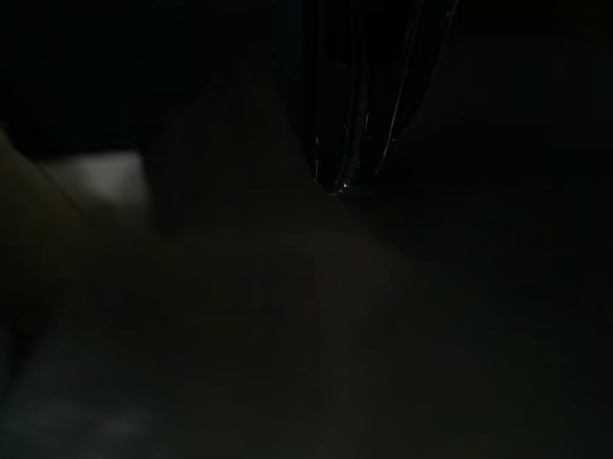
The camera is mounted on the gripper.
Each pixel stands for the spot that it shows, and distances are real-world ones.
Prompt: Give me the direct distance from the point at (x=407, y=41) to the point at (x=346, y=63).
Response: Around 0.4 in.

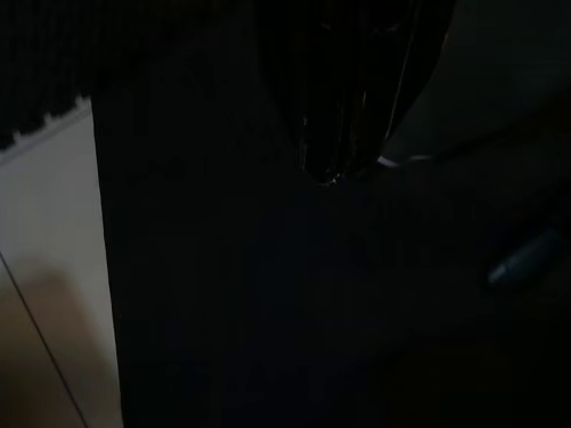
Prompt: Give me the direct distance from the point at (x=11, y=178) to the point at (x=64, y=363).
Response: Around 11.1 in.

